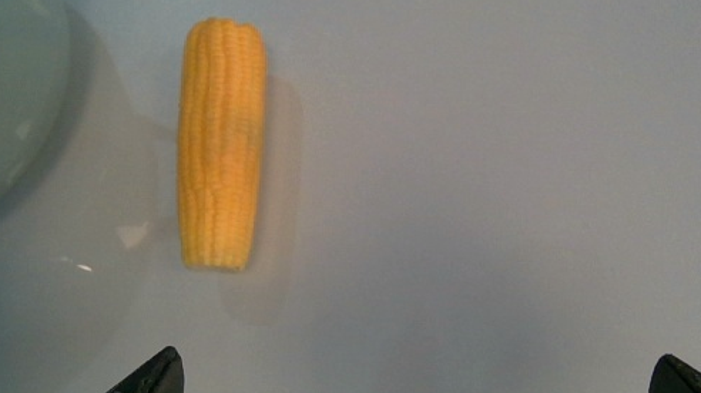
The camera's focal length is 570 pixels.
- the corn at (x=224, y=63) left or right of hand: Left
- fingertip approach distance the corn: 26.0 centimeters
